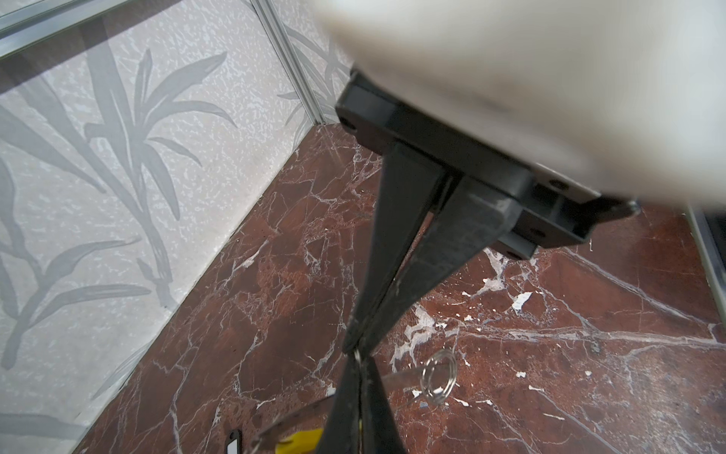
In camera coordinates, point 284,259 has a depth of 467mm.
In camera coordinates, point 553,361 has a depth of 250mm.
In camera coordinates, point 286,286 has a depth of 426mm.
In camera coordinates, point 64,367 has a depth of 394mm.
In camera coordinates, point 477,433 has a depth of 238mm.
In camera coordinates, point 193,157 has a depth of 531mm.
From the viewpoint of this photo, point 591,273 is 283mm away.
